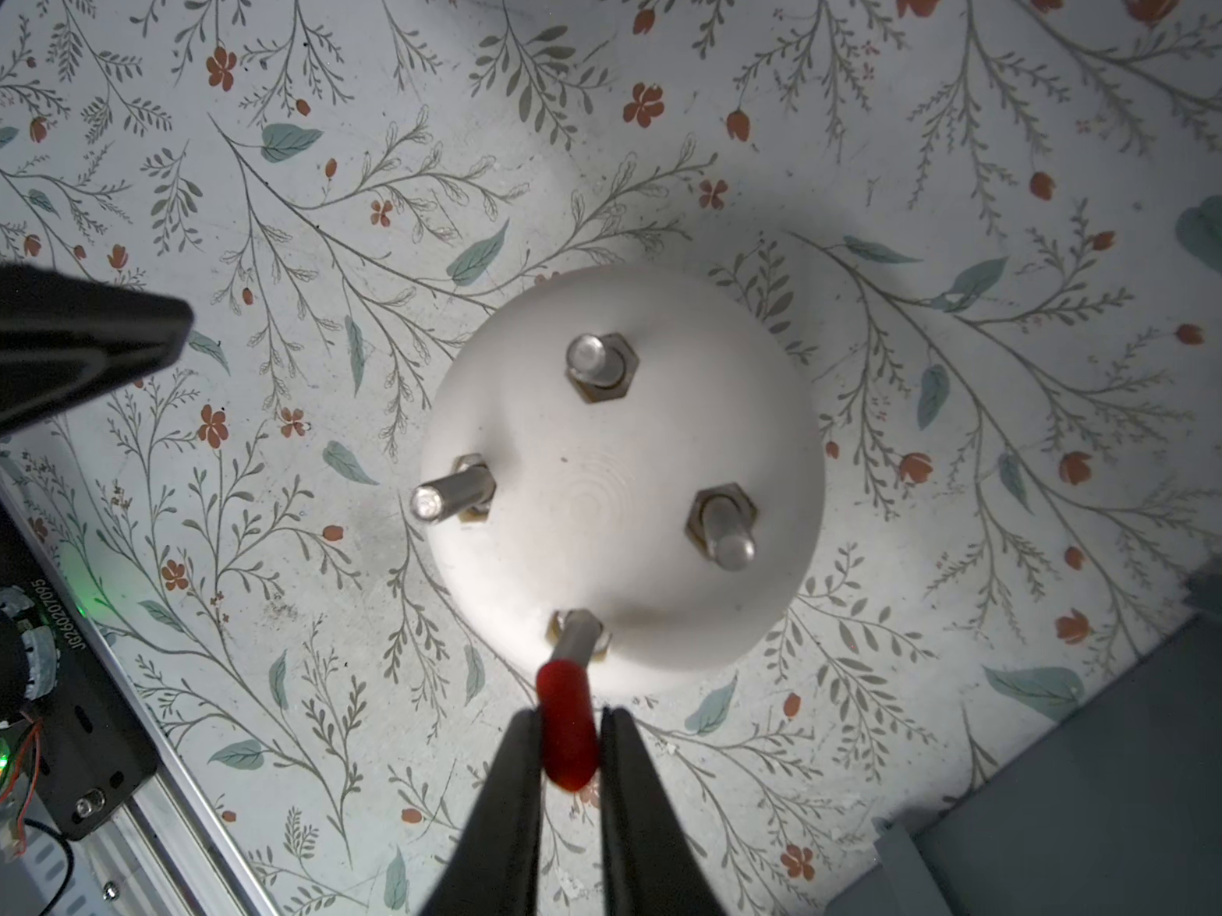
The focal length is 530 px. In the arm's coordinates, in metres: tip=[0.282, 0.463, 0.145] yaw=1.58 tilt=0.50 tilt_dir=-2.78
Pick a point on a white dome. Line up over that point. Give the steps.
White dome: pixel (621, 482)
Going straight down, the gripper lands at: (580, 738)
Gap right in the image ≈ 0.005 m
Gap up in the image ≈ 0.043 m
Image right, in the arm's axes = (cos(yaw), sin(yaw)) = (cos(1.58), sin(1.58)) = (-0.009, 1.000)
Image up, in the arm's axes = (-sin(yaw), cos(yaw)) = (-1.000, -0.009)
Move = gap right × image right + gap up × image up = 0.005 × (-0.009, 1.000) + 0.043 × (-1.000, -0.009) = (-0.043, 0.005) m
New position = tip + move = (0.282, 0.463) + (-0.043, 0.005) = (0.239, 0.468) m
Distance to move = √((-0.043)² + 0.005²) = 0.043 m
Lined up before moving (within 0.02 m)? 0.043 ≥ 0.02, so no
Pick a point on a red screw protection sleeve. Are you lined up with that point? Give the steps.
Red screw protection sleeve: pixel (563, 733)
Going straight down, the gripper lands at: (580, 738)
Gap right in the image ≈ 0.000 m
Gap up in the image ≈ 0.009 m
Image right, in the arm's axes = (cos(yaw), sin(yaw)) = (cos(1.58), sin(1.58)) = (-0.009, 1.000)
Image up, in the arm's axes = (-sin(yaw), cos(yaw)) = (-1.000, -0.009)
Move = gap right × image right + gap up × image up = 0.000 × (-0.009, 1.000) + 0.009 × (-1.000, -0.009) = (-0.009, 0.000) m
New position = tip + move = (0.282, 0.463) + (-0.009, 0.000) = (0.273, 0.463) m
Distance to move = √((-0.009)² + 0.000²) = 0.009 m
Lined up (within 0.02 m)? 0.009 < 0.02, so yes
